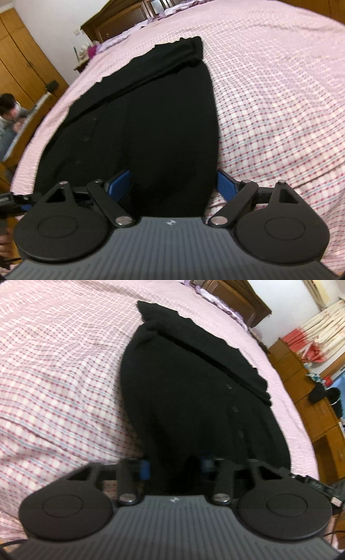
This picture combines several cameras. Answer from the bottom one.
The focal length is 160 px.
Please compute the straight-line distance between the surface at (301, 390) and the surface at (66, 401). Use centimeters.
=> 222.3 cm
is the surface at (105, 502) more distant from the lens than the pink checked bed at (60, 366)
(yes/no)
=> No
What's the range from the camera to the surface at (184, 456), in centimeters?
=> 14.8 cm
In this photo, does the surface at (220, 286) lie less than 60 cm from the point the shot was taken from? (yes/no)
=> No
